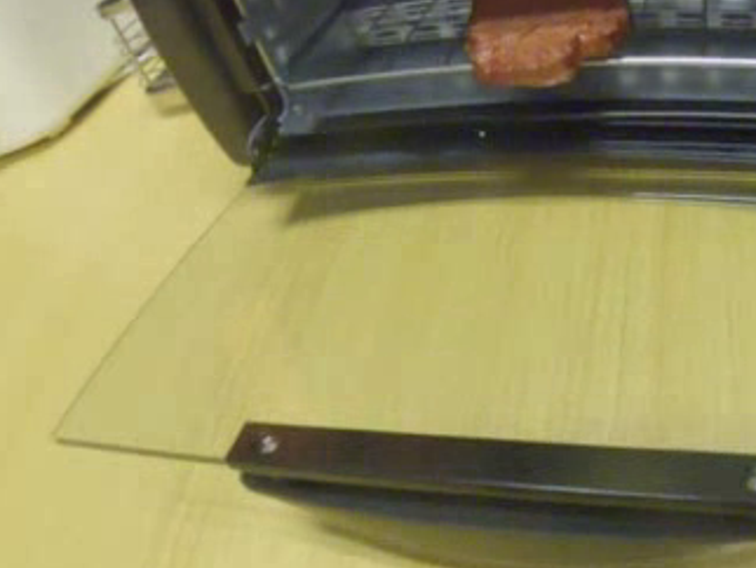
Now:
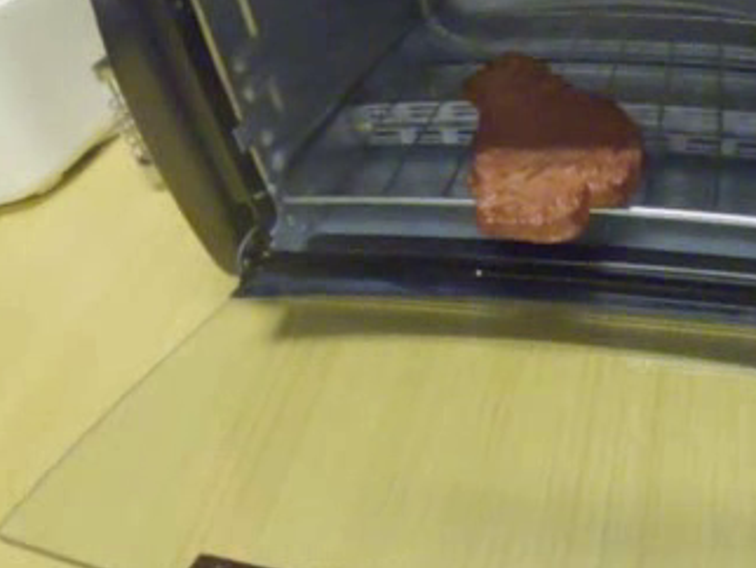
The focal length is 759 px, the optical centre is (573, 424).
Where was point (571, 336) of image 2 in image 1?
[576, 190]
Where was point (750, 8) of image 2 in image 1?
out of view
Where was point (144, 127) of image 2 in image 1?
[154, 38]
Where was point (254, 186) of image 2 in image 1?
[261, 78]
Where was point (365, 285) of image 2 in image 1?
[373, 158]
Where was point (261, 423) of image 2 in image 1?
[281, 295]
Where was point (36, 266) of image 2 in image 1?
[53, 198]
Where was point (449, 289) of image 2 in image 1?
[455, 153]
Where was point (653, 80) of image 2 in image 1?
out of view
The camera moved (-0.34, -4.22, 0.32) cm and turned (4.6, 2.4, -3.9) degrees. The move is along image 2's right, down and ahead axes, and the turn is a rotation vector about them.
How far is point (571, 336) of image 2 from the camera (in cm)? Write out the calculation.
Same point in image 1: (576, 190)
Lens distortion: too large to triangulate
Estimated depth ≈ 28.8 cm
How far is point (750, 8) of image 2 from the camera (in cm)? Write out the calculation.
Same point in image 1: out of view, so can't triangulate
Estimated depth ≈ 36.5 cm
